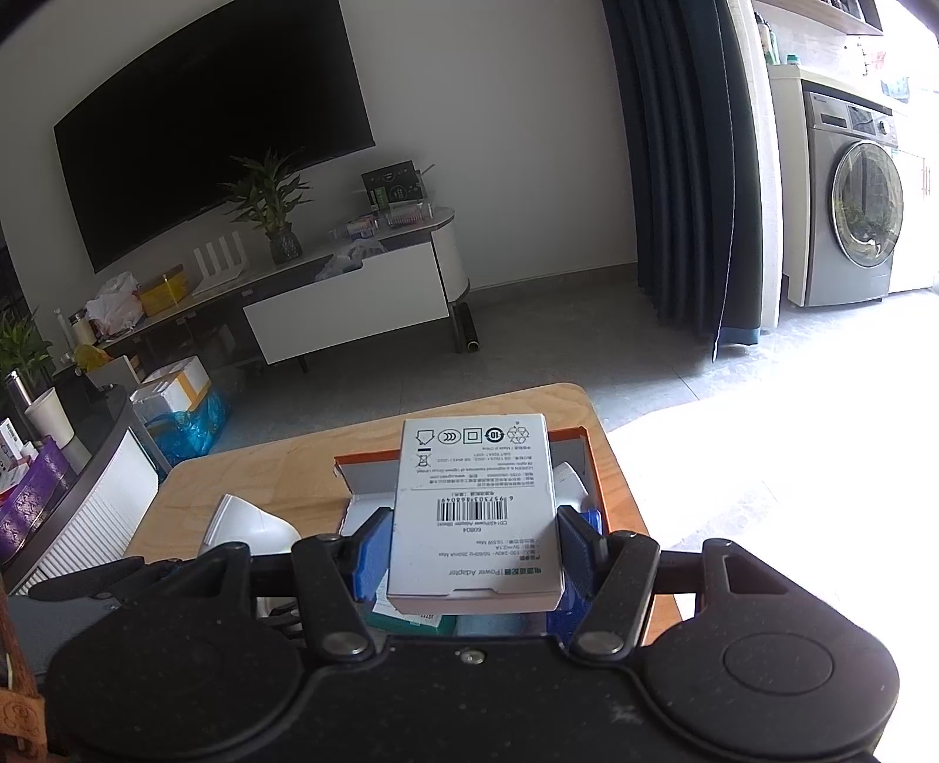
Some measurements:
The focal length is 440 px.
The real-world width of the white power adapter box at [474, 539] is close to 5 centimeters.
